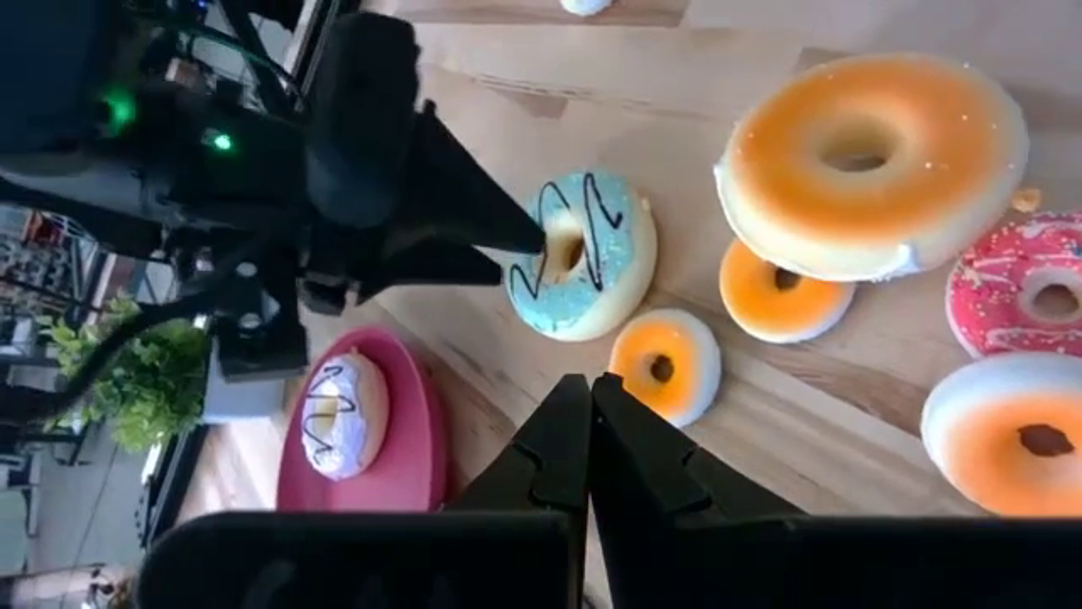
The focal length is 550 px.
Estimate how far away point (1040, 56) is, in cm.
17.2
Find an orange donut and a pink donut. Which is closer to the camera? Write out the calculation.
Orange donut: pixel (783, 305), depth ≈ 19.7 cm
Pink donut: pixel (1023, 261), depth ≈ 15.3 cm
Depths: 15.3 < 19.7
Closer to the camera: pink donut
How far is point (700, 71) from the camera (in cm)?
26.0
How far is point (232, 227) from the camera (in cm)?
21.3
